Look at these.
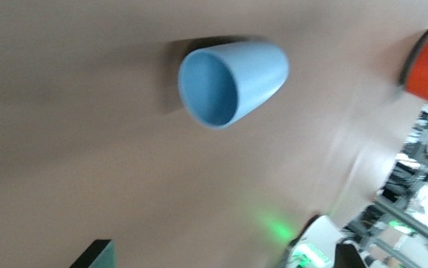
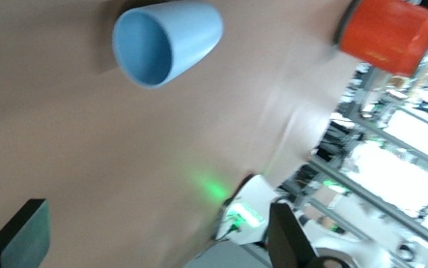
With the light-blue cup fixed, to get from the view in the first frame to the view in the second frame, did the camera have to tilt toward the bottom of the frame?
yes

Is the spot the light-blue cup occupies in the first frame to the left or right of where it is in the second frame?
right

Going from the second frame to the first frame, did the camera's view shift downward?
no

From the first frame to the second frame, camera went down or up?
down

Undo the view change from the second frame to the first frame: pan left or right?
right

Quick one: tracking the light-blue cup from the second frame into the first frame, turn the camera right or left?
right

